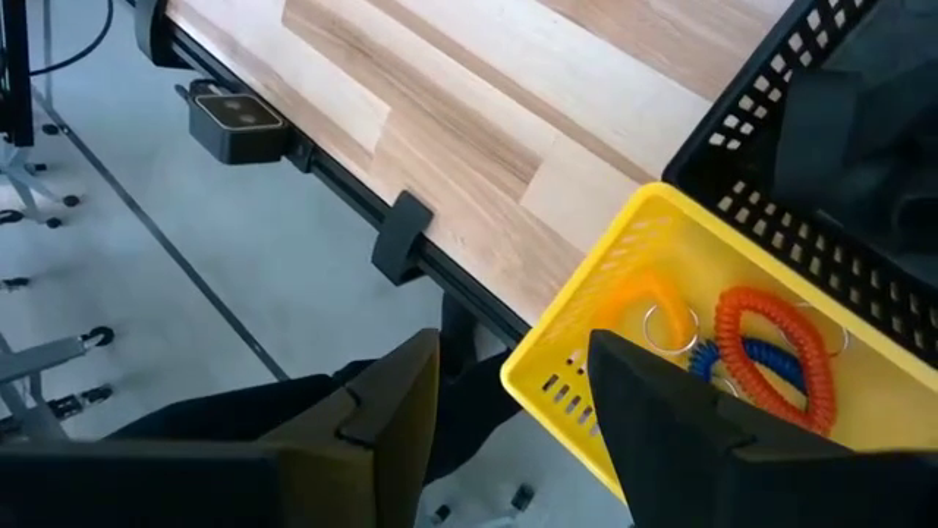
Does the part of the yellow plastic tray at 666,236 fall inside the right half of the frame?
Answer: Yes.
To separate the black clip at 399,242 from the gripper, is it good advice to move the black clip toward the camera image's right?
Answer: No.
